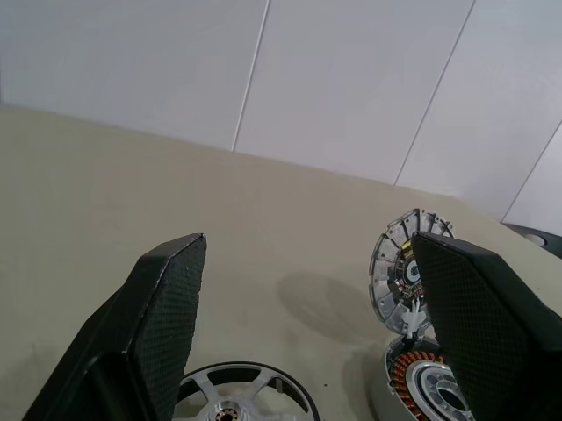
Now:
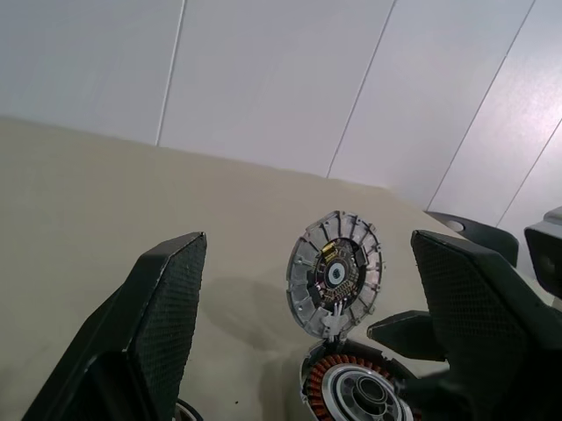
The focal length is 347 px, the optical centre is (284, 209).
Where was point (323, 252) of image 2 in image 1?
[403, 249]
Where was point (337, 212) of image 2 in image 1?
[417, 210]
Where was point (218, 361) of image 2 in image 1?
[301, 350]
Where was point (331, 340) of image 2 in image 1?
[409, 336]
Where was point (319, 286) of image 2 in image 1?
[398, 282]
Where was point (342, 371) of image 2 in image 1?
[424, 367]
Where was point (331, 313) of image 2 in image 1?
[409, 310]
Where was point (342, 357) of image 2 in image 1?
[420, 353]
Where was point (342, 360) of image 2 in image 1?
[421, 357]
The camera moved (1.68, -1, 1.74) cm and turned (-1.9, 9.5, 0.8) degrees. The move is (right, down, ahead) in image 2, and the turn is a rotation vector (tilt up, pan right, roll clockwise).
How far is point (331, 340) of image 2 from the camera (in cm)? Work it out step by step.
In image 1: (409, 336)
Lens distortion: small
Corrected for the turn = (409, 336) rotated by (1.9, -9.5, -0.8) degrees = (348, 317)
Disparity in y = 317 - 340 = -23 px
Pixels from centre = 317 - 209 = 108 px
Depth = (focal length × move down - pixels from centre × move ahead) / disparity = (347 × (-1) - 108 × 1.74) / (-23) = (-347 - 187.92) / (-23) = -534.92 / (-23) = 23.3 cm
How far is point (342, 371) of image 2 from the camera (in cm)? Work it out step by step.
In image 1: (424, 367)
Lens distortion: small
Corrected for the turn = (424, 367) rotated by (1.9, -9.5, -0.8) degrees = (361, 344)
Disparity in y = 344 - 371 = -27 px
Pixels from centre = 344 - 209 = 135 px
Depth = (focal length × move down - pixels from centre × move ahead) / disparity = (347 × (-1) - 135 × 1.74) / (-27) = (-347 - 234.9) / (-27) = -581.9 / (-27) = 21.6 cm
